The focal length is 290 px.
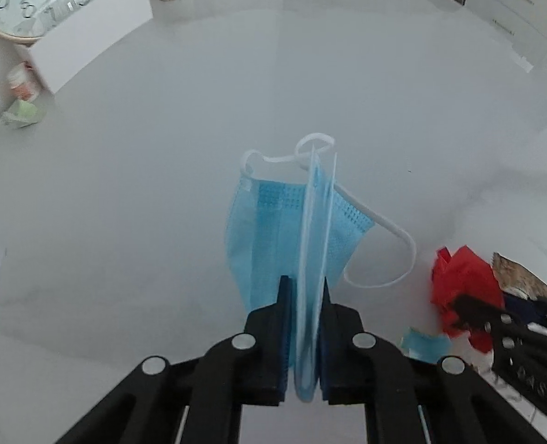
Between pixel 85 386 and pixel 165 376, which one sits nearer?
pixel 165 376

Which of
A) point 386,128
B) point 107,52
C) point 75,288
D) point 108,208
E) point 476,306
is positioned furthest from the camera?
point 107,52

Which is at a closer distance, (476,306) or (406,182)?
(476,306)

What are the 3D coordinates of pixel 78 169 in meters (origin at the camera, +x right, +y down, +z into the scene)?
(-0.195, -0.050, 0.232)

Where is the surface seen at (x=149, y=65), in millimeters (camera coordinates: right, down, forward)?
(-157, -188, 288)

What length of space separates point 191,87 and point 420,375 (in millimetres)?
308

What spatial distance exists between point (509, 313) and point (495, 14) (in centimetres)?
208.3

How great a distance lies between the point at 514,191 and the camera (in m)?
0.246

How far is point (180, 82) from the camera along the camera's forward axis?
276mm

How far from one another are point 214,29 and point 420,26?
1.139 ft

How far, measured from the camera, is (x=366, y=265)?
0.689ft

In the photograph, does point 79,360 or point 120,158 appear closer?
point 79,360

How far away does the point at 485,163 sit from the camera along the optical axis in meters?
0.257

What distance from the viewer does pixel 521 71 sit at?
0.366 metres

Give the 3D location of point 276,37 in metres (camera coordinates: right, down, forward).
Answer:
(-0.002, -0.236, 0.314)

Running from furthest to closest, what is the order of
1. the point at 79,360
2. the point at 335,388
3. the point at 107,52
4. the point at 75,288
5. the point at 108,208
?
the point at 107,52 → the point at 108,208 → the point at 75,288 → the point at 79,360 → the point at 335,388

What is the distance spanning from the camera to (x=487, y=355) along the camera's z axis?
0.179m

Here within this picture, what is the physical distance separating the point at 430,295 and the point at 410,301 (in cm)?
2.0

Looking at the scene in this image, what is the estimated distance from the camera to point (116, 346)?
0.178m

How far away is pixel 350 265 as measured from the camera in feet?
0.688

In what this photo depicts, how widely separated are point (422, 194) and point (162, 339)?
24.9cm

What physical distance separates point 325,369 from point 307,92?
0.891ft

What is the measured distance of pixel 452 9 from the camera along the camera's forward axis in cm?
43.2
